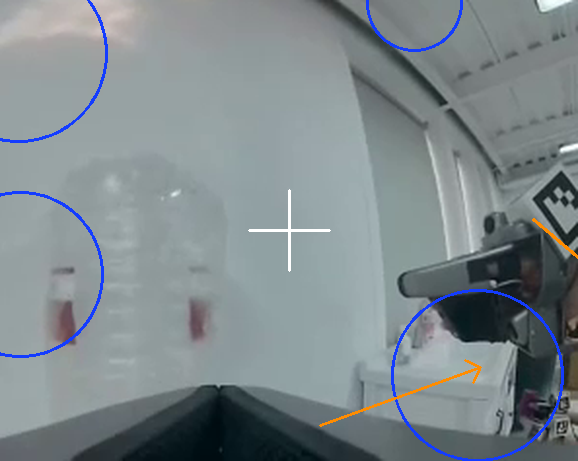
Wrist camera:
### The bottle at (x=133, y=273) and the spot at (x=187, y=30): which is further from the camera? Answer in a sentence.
I'd go with the spot at (x=187, y=30).

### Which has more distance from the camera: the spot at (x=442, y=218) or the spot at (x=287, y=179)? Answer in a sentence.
The spot at (x=442, y=218), it's more distant.

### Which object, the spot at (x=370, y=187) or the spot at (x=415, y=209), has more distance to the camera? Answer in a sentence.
The spot at (x=415, y=209) sits farther back.

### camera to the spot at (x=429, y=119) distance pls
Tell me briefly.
About 2693 millimetres from the camera.

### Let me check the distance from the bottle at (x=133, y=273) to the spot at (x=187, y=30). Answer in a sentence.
It's about 890 millimetres.

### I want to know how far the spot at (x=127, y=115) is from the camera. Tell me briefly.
Roughly 643 millimetres from the viewpoint.

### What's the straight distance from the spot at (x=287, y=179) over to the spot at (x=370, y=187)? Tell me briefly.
Just about 547 millimetres.

